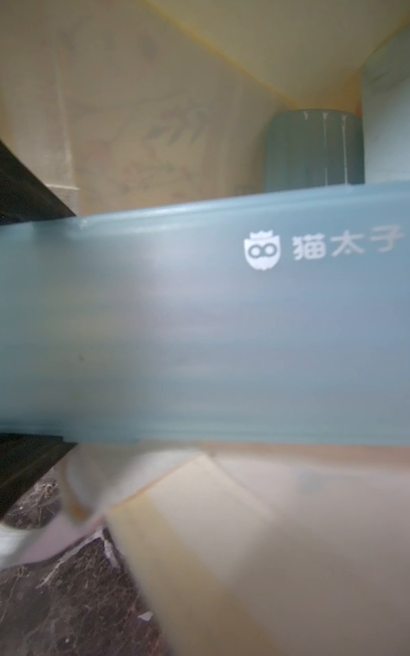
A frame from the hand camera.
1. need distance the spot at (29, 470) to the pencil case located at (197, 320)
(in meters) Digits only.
0.06
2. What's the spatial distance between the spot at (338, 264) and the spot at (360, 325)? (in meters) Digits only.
0.02
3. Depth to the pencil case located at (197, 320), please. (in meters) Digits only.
0.07
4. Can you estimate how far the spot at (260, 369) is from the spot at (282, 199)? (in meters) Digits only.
0.05
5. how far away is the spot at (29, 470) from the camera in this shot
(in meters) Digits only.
0.06
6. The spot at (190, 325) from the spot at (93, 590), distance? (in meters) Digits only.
0.21
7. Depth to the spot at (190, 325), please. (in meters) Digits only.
0.07
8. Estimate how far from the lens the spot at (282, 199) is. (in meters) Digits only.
0.07
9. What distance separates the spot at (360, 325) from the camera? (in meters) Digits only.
0.06
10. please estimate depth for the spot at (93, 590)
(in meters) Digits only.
0.16
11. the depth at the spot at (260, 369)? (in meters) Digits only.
0.07
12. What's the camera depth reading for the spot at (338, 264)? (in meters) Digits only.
0.06
